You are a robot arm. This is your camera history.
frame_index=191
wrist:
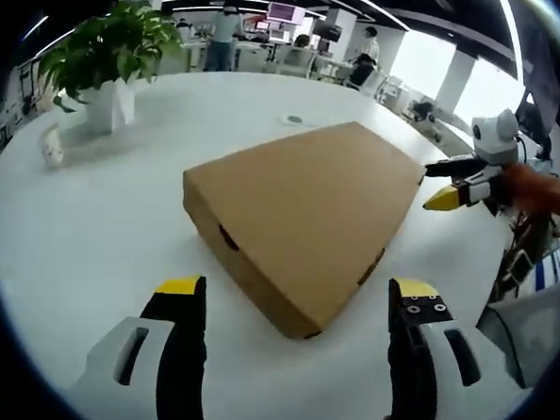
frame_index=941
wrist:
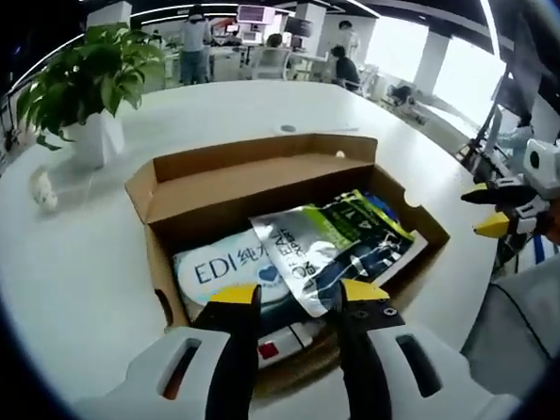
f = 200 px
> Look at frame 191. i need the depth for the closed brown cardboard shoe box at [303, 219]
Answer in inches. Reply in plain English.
Measured from the camera, the closed brown cardboard shoe box at [303, 219] is 5.7 inches away.
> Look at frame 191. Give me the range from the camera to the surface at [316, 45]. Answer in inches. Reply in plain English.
Along the camera's viewing axis, the surface at [316, 45] is 108.5 inches out.
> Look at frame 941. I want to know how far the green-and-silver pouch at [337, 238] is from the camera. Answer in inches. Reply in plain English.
In camera coordinates, the green-and-silver pouch at [337, 238] has a depth of 7.7 inches.
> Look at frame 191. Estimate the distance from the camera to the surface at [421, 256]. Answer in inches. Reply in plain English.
The image puts the surface at [421, 256] at a depth of 9.8 inches.
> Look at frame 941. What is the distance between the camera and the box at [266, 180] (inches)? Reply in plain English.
The box at [266, 180] appears at a camera distance of 8.6 inches.
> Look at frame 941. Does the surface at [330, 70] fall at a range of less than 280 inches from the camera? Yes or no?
Yes
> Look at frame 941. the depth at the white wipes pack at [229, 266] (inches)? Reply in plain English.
The white wipes pack at [229, 266] is at a depth of 6.5 inches.
